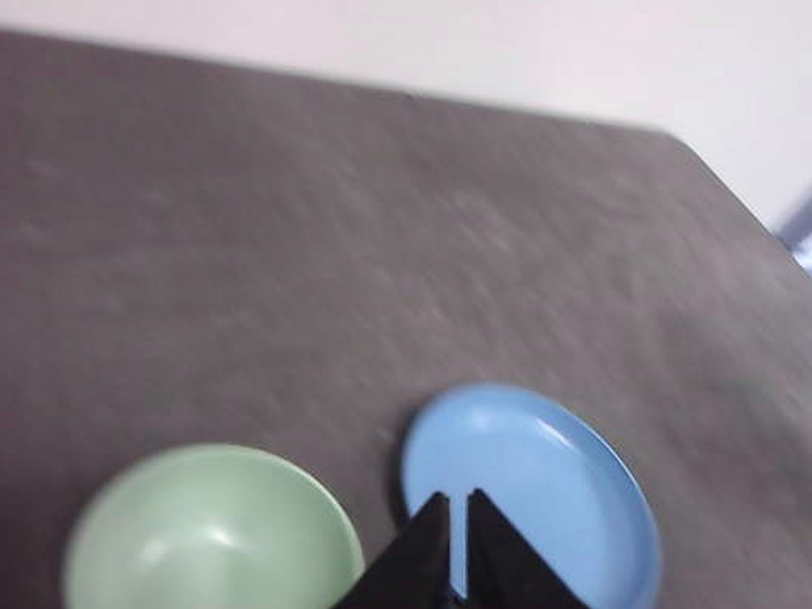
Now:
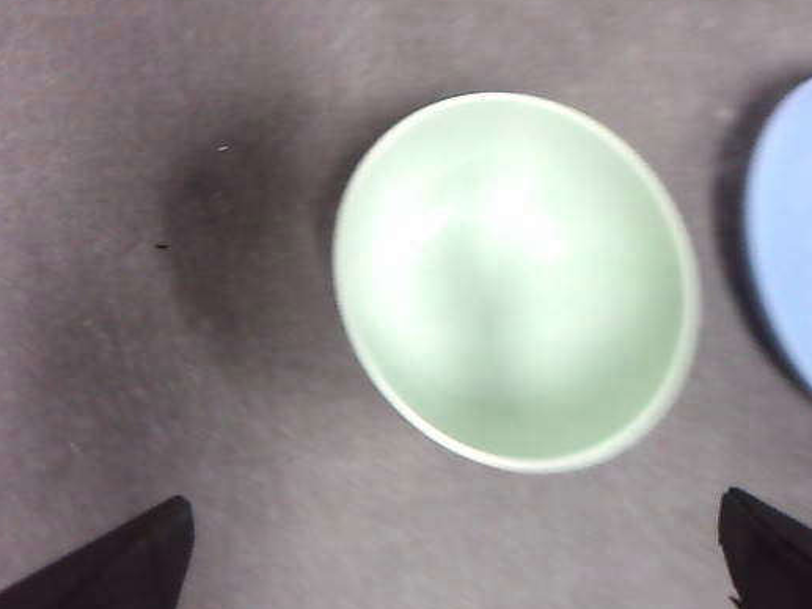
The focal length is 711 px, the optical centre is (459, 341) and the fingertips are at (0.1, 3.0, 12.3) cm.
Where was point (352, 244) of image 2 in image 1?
[84, 584]
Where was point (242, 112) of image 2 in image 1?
out of view
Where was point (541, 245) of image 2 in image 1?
[252, 553]
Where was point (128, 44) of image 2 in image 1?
out of view
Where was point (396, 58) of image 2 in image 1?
[122, 439]
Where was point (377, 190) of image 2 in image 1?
[103, 539]
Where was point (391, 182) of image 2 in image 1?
[116, 531]
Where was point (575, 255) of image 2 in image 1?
[280, 554]
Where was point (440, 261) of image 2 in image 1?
[163, 582]
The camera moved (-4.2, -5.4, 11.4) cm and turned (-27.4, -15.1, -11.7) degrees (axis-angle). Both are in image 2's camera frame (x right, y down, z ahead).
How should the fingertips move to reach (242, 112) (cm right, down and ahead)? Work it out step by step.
Same point in image 1: out of view, so can't triangulate
Estimated depth ≈ 29.1 cm
Right of the camera = (x − centre x) × depth ÷ focal length = (242 − 459) × 29.1 ÷ 711 = -8.9 cm
Down from the camera = (y − centre y) × depth ÷ focal length = (112 − 341) × 29.1 ÷ 711 = -9.4 cm
Offset = (right, down, depth) − fingertips = (-8.9, -9.4, 29.1) − (0.1, 3.0, 12.3) = (-9.0, -12.4, 16.8) cm
Is that point where the fingertips would close? no
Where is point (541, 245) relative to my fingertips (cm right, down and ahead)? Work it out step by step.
Same point in image 1: (252, 553)
Lens distortion: small
With the camera's turn undone = (252, 553) rotated by (27.4, 15.1, 11.7) degrees = (447, 179)
Disparity in x = 447 − 541 = -94 px
Pixels from centre = 447 − 459 = -12 px
Depth = (focal length × move right − pixels from centre × move ahead) ÷ disparity = (711 × (-4.2) − (-12) × 11.4) ÷ (-94) = (-2986.2 − (-136.8)) ÷ (-94) = -2849.4 ÷ (-94) = 30.3 cm
Right of the camera = (x − centre x) × depth ÷ focal length = (541 − 459) × 30.3 ÷ 711 = 3.5 cm
Down from the camera = (y − centre y) × depth ÷ focal length = (245 − 341) × 30.3 ÷ 711 = -4.1 cm
Offset = (right, down, depth) − fingertips = (3.5, -4.1, 30.3) − (0.1, 3.0, 12.3) = (3.4, -7.1, 18.0) cm
Is that point where the fingertips would close? no
